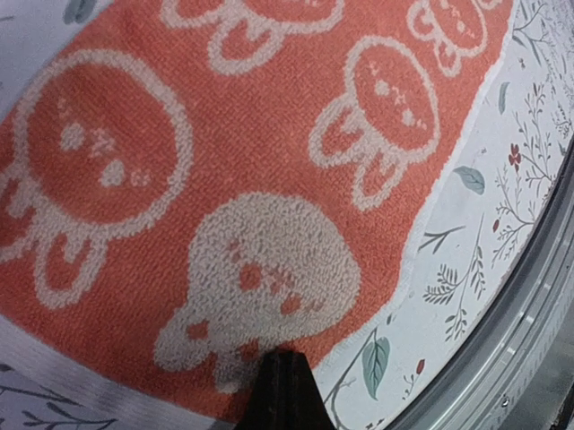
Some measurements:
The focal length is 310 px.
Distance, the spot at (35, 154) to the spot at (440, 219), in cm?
Approximately 15.0 cm.
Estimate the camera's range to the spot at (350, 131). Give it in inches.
Roughly 3.9 in from the viewpoint.
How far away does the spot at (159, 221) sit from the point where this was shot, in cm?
About 7.8 cm from the camera.
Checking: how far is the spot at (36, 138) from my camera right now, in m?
Somewhere near 0.063 m.
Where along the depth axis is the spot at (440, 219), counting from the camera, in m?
Somewhere near 0.123 m.
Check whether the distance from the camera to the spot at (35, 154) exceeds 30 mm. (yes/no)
yes
